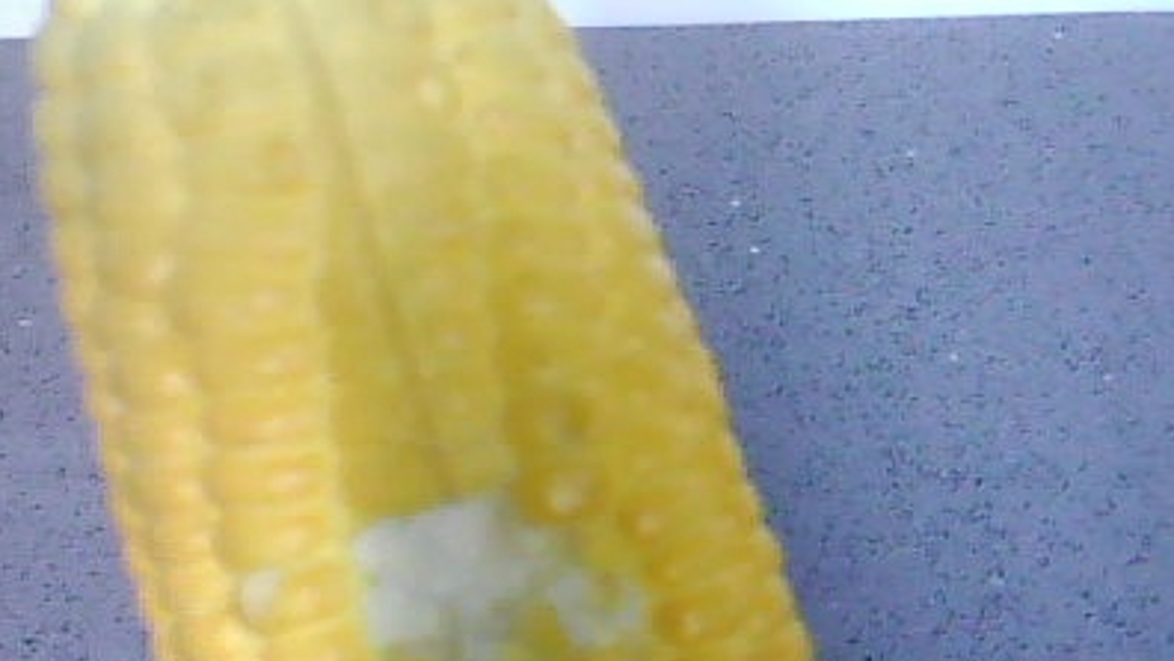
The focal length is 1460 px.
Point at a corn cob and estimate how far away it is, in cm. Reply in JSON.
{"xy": [475, 629], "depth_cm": 9.4}
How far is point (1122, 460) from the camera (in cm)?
45.3
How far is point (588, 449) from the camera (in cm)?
9.4
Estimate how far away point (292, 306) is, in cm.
9.2
